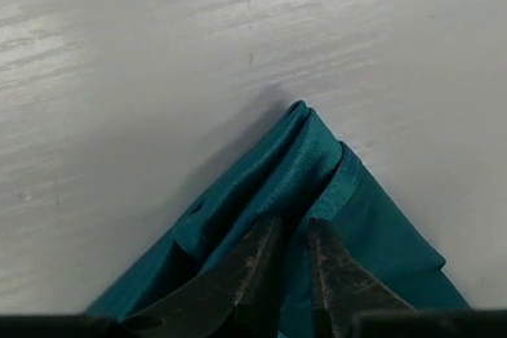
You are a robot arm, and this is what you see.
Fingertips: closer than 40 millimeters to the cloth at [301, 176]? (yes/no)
yes
